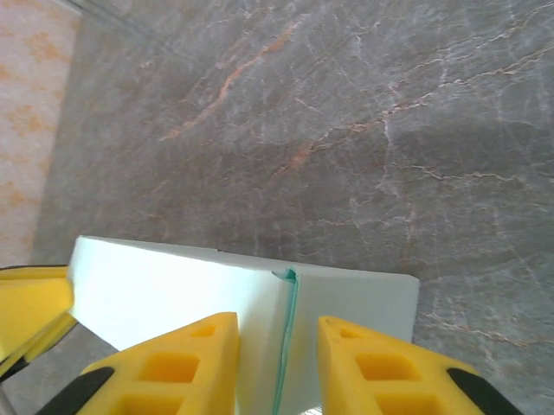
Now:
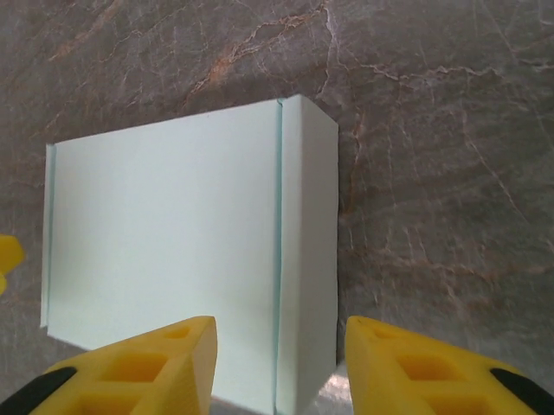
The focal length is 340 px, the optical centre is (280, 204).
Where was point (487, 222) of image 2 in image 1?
[517, 298]
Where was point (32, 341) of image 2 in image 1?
hidden
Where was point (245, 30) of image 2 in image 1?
[319, 131]
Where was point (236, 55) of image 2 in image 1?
[312, 149]
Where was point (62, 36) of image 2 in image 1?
[172, 123]
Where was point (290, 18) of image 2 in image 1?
[355, 125]
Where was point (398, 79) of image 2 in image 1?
[442, 178]
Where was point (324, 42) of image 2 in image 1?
[382, 146]
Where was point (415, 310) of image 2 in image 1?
hidden
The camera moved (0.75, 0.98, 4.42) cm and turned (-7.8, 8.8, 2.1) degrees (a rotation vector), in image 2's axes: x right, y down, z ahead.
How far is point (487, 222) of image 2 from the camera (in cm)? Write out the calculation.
Same point in image 1: (517, 298)
Lens distortion: small
Without the rotation = (517, 298) rotated by (7.8, -8.8, -2.1) degrees = (444, 237)
Disparity in x = 444 - 487 = -43 px
Pixels from centre = 444 - 280 = 164 px
Depth = (focal length × move right - pixels from centre × move ahead) / disparity = (340 × 0.75 - 164 × 4.42) / (-43) = (255 - 724.88) / (-43) = -469.88 / (-43) = 10.9 cm
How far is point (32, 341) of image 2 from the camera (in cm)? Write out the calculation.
Same point in image 1: hidden, so can't triangulate
Depth ≈ 26.9 cm
